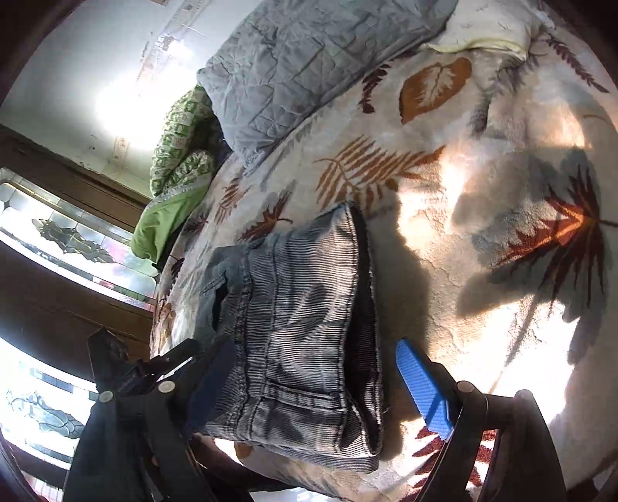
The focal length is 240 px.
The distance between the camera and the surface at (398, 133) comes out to 0.23 meters.
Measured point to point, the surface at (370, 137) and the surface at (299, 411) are 0.30 meters apart.
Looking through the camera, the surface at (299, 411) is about 0.14 meters away.
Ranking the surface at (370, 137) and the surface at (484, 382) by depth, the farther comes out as the surface at (370, 137).
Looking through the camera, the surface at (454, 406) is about 0.06 meters away.
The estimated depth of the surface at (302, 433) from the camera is 0.13 meters.
